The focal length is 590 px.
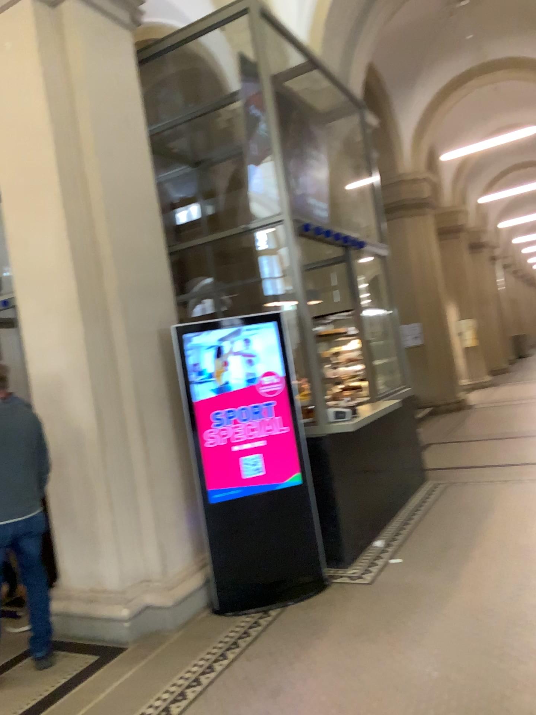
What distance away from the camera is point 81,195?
3678mm

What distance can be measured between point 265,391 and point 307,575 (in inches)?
49.3

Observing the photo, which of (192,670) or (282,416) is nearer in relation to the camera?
(192,670)

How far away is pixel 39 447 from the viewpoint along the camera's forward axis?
344cm

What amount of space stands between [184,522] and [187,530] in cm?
6

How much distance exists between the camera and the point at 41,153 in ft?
11.9

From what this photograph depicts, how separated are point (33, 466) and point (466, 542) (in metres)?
2.90

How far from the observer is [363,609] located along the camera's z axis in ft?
11.1

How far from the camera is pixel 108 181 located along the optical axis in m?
3.75

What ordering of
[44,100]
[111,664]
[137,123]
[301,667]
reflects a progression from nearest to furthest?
[301,667] → [111,664] → [44,100] → [137,123]

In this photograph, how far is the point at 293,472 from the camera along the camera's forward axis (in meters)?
3.94

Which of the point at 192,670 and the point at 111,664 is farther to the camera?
the point at 111,664

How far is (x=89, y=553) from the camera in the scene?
3.66 m

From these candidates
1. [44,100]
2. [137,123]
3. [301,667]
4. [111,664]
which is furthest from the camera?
[137,123]

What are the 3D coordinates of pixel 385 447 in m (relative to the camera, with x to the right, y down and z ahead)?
(0.95, 0.75, 4.84)

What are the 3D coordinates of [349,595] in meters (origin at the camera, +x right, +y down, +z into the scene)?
(0.49, 1.46, 3.59)

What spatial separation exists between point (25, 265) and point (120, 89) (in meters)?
1.33

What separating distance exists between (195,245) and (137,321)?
1120 millimetres

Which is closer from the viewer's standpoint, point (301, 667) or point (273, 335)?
point (301, 667)

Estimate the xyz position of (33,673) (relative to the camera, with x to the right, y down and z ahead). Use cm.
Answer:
(-128, 173, 322)

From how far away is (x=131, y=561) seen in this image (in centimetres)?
364

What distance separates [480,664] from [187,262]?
3.51 metres

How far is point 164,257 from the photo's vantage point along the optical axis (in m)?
4.07
